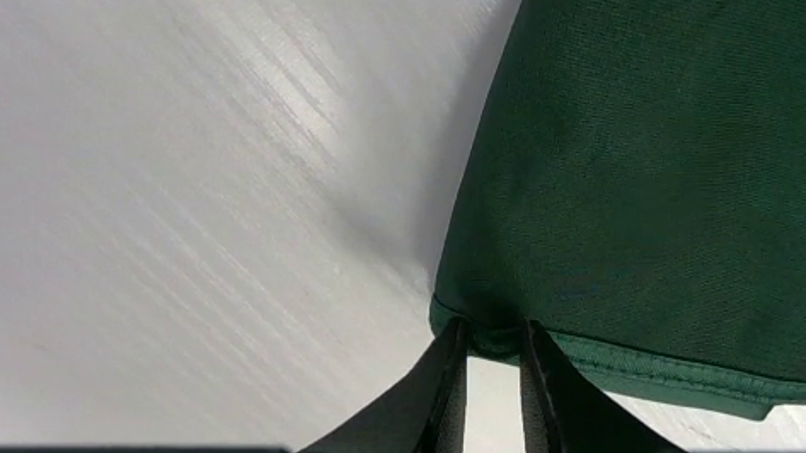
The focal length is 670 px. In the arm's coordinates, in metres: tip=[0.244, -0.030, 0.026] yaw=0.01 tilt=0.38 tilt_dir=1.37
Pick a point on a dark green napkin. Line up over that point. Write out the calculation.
Dark green napkin: pixel (755, 28)
Where the gripper would land: (491, 339)
Offset right in the image ≈ 0.049 m
Offset up in the image ≈ 0.067 m
Image right, in the arm's axes = (cos(yaw), sin(yaw)) = (cos(0.01), sin(0.01)) = (1.000, 0.010)
Image up, in the arm's axes = (-sin(yaw), cos(yaw)) = (-0.010, 1.000)
Move = offset right × image right + offset up × image up = 0.049 × (1.000, 0.010) + 0.067 × (-0.010, 1.000) = (0.048, 0.067) m
New position = tip + move = (0.244, -0.030) + (0.048, 0.067) = (0.292, 0.037) m
Length of the move = √(0.048² + 0.067²) = 0.082 m
Lined up before moving (within 0.02 m)? 0.082 ≥ 0.02, so no
